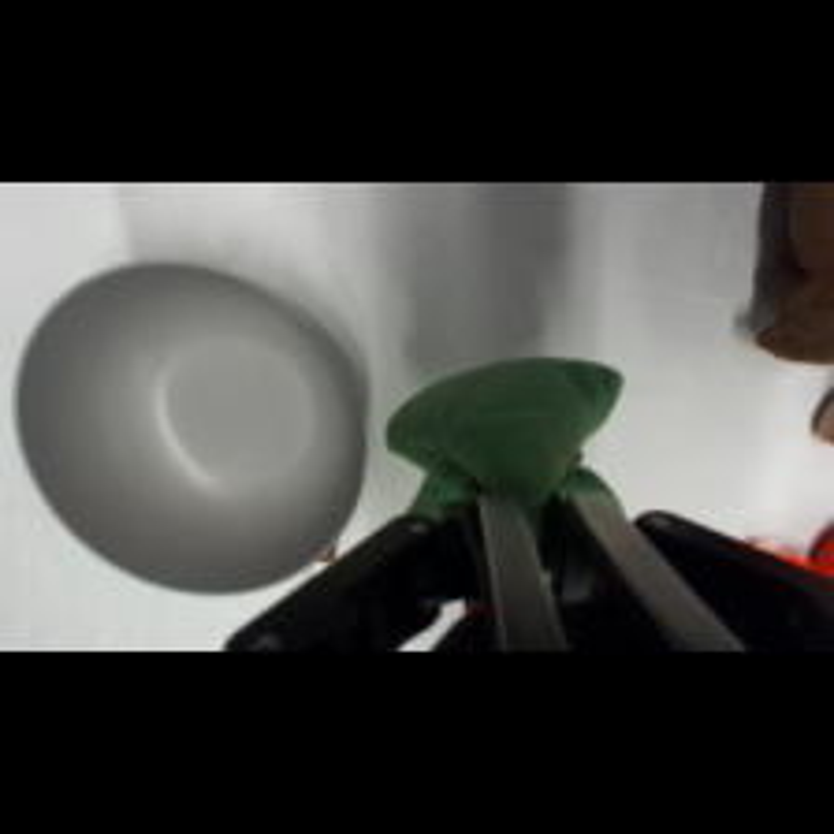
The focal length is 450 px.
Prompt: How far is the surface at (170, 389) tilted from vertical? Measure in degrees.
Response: around 80°

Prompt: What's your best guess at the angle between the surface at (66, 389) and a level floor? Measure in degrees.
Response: around 67°

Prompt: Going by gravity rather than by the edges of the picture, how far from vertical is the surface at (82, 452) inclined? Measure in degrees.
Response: around 23°

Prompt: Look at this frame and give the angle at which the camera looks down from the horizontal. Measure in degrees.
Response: around 75°

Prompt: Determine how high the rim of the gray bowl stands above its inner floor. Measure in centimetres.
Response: around 5.8 centimetres

